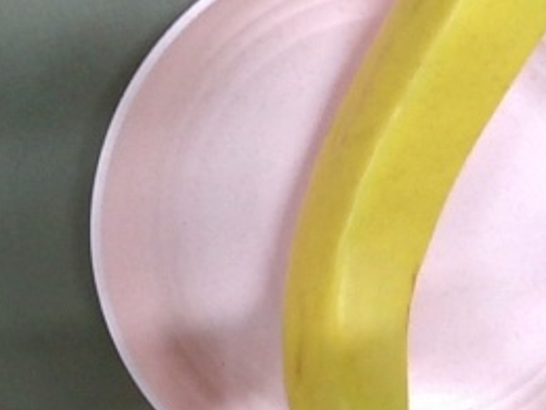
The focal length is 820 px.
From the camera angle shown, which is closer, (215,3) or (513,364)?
(215,3)

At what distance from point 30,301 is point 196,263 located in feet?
0.196

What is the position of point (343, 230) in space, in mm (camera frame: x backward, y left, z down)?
(-222, -20, 7)

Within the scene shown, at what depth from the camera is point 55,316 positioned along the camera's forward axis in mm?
290

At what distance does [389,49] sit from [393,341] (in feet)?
0.275

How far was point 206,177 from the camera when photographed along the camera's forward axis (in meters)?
0.266

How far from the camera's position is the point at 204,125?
0.262 m

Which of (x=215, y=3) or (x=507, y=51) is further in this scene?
(x=215, y=3)

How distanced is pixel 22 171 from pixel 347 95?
11.2cm

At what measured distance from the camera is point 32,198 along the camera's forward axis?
279mm

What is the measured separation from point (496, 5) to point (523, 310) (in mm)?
119

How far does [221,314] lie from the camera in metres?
0.277

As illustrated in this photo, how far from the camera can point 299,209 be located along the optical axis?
0.270 meters

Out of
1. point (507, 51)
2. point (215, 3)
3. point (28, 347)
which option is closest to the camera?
point (507, 51)

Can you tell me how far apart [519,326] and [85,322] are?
0.152m

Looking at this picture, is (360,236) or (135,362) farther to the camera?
(135,362)

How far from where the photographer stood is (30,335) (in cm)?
29.1

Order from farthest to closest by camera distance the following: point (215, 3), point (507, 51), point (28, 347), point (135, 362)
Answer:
point (28, 347) > point (135, 362) > point (215, 3) > point (507, 51)

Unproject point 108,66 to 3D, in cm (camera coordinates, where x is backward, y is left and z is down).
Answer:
(-26.8, 5.1, -4.4)

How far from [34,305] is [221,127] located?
3.57 inches

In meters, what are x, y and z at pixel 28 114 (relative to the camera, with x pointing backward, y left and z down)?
(-0.272, 0.076, -0.029)

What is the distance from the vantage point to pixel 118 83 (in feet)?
0.886

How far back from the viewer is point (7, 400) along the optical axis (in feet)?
0.975
